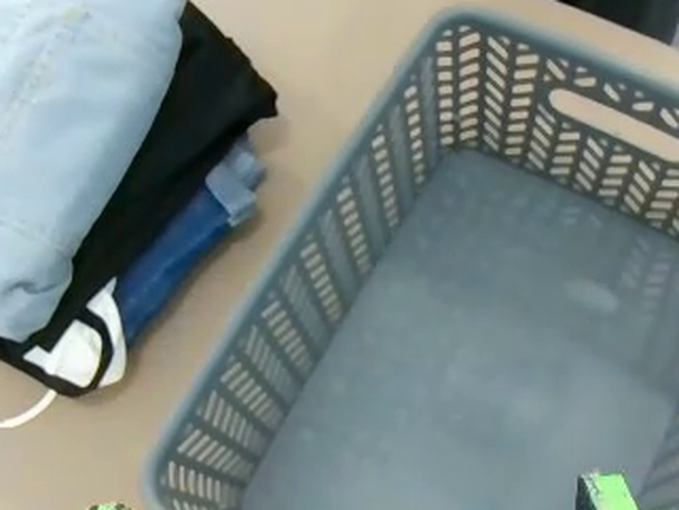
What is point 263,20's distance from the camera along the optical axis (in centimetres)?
57.7

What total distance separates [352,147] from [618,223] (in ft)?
0.65

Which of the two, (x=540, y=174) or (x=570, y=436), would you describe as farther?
(x=540, y=174)

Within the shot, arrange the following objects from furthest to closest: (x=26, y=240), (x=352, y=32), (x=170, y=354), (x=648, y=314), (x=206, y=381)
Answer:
(x=352, y=32), (x=170, y=354), (x=648, y=314), (x=26, y=240), (x=206, y=381)

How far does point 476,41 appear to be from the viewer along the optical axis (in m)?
0.41

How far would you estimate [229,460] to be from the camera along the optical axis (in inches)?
15.37

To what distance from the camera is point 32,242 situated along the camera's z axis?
40.0 cm

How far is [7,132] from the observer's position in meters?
0.41

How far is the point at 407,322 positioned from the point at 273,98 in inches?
6.46

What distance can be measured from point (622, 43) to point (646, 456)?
303mm

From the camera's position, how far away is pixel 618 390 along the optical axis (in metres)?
0.42

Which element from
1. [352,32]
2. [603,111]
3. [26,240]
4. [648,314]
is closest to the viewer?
[26,240]

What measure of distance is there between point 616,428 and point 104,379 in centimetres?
30.0

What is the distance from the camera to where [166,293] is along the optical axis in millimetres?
460

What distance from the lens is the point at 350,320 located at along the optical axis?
18.14 inches

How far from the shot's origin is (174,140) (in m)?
0.45

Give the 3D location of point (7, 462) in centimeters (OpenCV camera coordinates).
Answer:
(-21.6, 12.9, 45.2)

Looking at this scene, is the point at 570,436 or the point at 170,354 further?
the point at 170,354

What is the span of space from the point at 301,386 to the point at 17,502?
198mm

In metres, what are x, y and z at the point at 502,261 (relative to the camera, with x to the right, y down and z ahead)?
(0.099, 0.003, 0.465)

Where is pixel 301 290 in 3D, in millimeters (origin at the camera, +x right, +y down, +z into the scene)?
(-19, 18, 386)

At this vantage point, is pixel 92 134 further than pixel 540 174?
No

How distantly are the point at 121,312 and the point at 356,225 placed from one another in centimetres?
15.0
